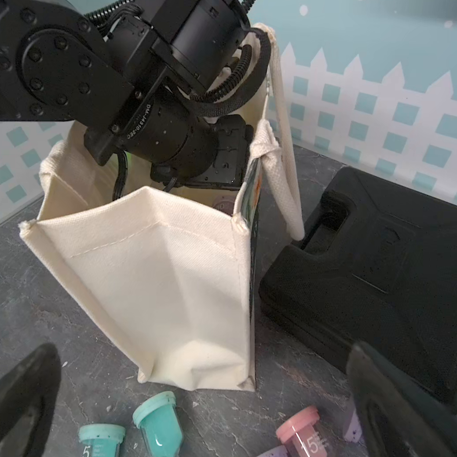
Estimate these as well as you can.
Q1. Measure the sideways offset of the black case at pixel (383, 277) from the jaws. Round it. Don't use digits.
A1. nineteen centimetres right

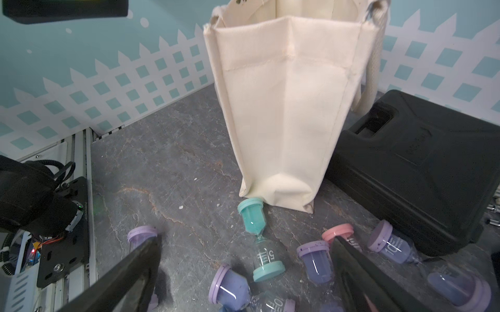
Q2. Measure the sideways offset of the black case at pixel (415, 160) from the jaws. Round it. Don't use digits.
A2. twenty-five centimetres right

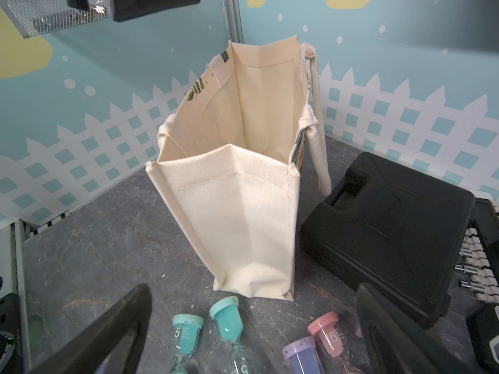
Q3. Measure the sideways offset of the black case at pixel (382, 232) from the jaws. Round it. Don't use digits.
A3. nineteen centimetres right

